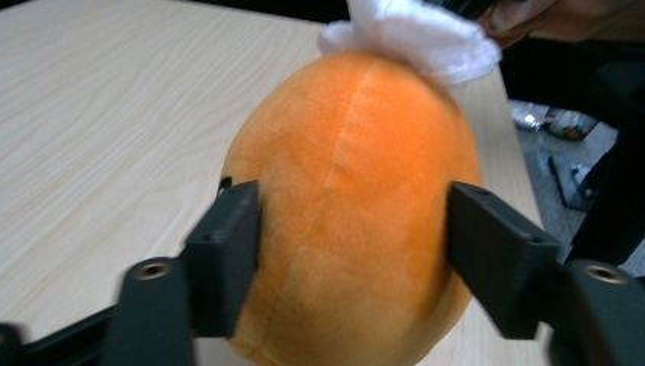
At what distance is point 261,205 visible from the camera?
0.296 feet

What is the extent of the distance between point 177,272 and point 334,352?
0.041 m

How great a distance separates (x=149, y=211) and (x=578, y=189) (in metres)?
1.502

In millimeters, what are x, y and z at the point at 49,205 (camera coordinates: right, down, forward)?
(-168, 14, 204)

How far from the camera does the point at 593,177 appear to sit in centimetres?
124.7

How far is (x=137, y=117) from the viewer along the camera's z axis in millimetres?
273

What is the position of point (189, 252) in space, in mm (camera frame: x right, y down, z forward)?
(-26, 13, 64)

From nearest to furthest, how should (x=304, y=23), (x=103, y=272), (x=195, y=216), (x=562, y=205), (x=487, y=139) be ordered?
(x=103, y=272) → (x=195, y=216) → (x=487, y=139) → (x=304, y=23) → (x=562, y=205)

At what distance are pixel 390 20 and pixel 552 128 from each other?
1.789 m

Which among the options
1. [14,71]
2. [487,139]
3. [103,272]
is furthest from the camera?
[14,71]

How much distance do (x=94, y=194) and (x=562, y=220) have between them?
4.525 feet

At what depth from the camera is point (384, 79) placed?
93 millimetres

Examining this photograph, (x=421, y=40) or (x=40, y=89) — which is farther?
(x=40, y=89)

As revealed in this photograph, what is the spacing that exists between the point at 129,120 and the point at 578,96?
1580 millimetres

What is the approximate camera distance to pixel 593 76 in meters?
0.324

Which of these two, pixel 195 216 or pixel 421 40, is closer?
pixel 421 40

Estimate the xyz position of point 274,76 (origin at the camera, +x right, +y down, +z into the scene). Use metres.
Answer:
(-0.049, -0.108, 0.337)

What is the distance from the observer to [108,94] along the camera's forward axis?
29.4 centimetres

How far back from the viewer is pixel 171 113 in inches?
11.04

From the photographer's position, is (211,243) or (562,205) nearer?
(211,243)

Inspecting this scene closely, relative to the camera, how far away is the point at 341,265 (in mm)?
79

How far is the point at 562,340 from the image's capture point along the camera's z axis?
0.189 feet

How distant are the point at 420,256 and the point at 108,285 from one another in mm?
164
